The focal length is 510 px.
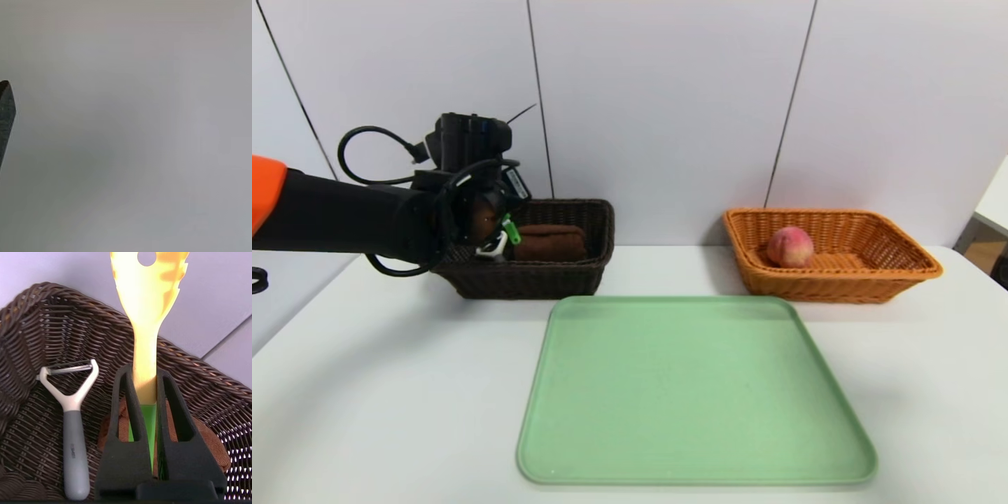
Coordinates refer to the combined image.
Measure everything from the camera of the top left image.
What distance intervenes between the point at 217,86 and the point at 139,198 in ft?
0.311

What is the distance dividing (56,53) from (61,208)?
0.107 m

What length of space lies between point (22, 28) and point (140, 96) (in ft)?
0.315

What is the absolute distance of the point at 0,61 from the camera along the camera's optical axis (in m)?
0.358

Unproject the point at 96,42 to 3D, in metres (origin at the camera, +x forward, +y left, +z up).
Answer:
(0.362, 0.020, 0.059)

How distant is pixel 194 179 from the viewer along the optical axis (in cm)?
33.8

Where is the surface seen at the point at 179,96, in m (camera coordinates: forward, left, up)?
(0.353, -0.038, 0.021)

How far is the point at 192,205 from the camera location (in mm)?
334

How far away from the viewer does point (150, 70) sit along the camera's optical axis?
357mm

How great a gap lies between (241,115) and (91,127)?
0.103 m

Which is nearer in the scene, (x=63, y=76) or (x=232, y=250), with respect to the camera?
(x=232, y=250)

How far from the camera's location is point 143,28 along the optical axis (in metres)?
0.365

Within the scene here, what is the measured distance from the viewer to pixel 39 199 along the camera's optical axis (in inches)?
13.16

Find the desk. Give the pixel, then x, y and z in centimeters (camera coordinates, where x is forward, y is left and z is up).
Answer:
(206, 227), at (33.1, -5.3, -6.6)

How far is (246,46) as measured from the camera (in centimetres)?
36.3

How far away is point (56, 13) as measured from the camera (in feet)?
1.206
